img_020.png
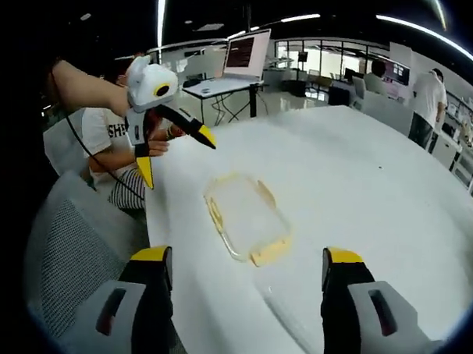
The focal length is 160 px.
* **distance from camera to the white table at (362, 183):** 31.7 centimeters
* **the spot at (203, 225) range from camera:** 27.5 centimeters
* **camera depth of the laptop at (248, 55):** 58.6 centimeters
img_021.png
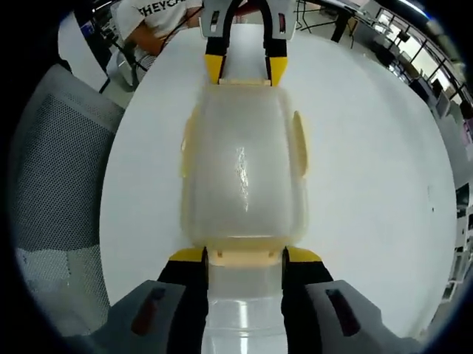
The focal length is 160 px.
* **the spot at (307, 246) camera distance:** 12.7 centimeters
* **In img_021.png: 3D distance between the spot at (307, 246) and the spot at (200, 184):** 11.6 centimeters
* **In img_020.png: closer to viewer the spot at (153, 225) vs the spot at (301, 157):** The spot at (153, 225)
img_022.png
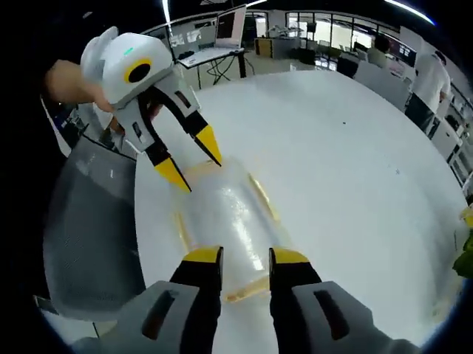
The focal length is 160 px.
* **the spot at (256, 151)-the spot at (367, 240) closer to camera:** The spot at (367, 240)
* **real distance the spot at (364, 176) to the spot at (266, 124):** 27.2 centimeters
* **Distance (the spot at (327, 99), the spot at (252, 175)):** 44.9 centimeters
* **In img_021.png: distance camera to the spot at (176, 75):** 18.4 centimeters
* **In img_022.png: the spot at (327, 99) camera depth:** 46.5 centimeters
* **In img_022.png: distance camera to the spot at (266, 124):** 38.6 centimeters
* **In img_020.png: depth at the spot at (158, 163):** 44.6 centimeters
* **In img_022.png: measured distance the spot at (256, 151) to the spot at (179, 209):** 19.6 centimeters
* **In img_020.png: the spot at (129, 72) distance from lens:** 17.0 centimeters
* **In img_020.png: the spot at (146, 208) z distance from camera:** 31.0 centimeters
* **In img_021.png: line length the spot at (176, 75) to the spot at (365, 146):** 29.0 centimeters
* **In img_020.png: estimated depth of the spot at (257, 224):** 26.8 centimeters
